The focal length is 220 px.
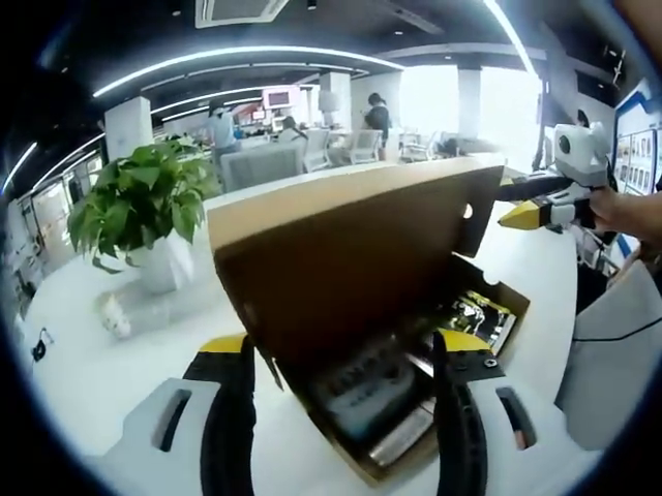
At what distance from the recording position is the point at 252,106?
16.185ft

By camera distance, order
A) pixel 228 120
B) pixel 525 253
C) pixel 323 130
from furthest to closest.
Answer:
1. pixel 323 130
2. pixel 228 120
3. pixel 525 253

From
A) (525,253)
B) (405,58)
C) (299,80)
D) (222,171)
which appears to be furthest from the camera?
(299,80)

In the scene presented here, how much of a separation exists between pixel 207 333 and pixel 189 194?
0.892 ft

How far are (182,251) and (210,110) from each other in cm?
263.1

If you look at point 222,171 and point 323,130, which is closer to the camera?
point 222,171

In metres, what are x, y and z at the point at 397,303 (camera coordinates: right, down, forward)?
(0.069, 0.075, 0.247)

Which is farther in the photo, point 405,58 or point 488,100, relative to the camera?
point 405,58

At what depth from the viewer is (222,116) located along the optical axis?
2053mm

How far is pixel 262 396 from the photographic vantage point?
21.4cm

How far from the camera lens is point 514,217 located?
0.567 ft

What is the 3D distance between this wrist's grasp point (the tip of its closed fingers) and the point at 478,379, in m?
0.087

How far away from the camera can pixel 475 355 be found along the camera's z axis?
7.1cm

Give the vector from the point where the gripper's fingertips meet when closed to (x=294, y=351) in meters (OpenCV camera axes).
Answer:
(-0.040, 0.053, 0.058)

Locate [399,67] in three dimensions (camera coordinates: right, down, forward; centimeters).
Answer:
(154.3, -445.3, 419.6)

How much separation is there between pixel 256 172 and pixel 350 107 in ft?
18.868

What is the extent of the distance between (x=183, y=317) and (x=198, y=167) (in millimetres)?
312

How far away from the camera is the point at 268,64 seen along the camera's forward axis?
12.548ft

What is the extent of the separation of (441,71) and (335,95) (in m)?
2.810

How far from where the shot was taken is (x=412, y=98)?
4442 mm

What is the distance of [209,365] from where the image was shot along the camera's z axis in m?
0.070

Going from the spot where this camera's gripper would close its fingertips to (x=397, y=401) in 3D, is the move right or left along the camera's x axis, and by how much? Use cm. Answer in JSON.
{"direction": "right", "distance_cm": 5.8}

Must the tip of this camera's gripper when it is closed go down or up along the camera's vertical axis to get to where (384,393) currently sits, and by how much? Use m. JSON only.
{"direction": "down", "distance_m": 0.097}

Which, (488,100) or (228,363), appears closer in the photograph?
(228,363)

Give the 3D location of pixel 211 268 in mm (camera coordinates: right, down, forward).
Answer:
(-294, 64, 439)

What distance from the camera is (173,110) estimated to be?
3918 millimetres

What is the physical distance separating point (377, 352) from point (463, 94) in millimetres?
5458
